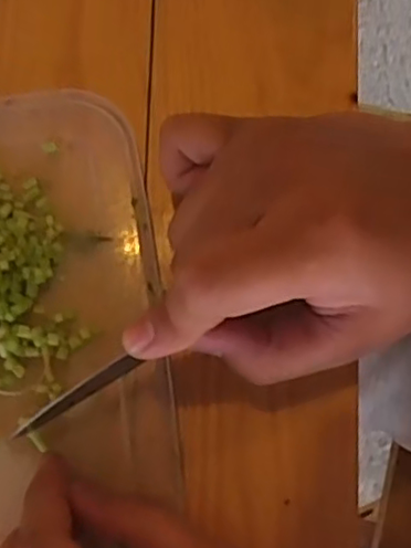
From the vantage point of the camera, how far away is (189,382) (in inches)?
10.76

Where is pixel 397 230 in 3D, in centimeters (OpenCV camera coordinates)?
(5.9, -1.3, 21.6)

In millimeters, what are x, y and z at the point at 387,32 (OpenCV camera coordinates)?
(284, -376, 1117)

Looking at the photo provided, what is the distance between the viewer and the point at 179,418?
272mm

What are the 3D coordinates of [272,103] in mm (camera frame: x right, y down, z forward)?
(28, -71, 298)

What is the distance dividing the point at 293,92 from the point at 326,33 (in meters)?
0.030

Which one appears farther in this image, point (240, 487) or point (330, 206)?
point (240, 487)

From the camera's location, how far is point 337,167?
0.226m

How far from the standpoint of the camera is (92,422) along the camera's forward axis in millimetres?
269

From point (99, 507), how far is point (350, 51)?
0.210 metres

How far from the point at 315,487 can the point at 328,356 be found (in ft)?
0.197

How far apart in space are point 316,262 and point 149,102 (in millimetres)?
134

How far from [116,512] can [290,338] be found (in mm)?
86

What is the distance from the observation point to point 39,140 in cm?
29.0

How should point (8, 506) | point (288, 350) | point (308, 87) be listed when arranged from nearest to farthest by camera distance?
point (288, 350)
point (8, 506)
point (308, 87)

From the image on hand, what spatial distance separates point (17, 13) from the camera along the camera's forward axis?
30.9 centimetres

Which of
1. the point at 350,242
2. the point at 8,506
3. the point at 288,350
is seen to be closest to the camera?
the point at 350,242

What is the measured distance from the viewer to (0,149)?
0.951 feet

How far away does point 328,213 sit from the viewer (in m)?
0.207

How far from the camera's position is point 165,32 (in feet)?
1.014

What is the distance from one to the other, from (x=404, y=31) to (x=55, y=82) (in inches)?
37.36

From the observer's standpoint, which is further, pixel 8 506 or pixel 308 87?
pixel 308 87
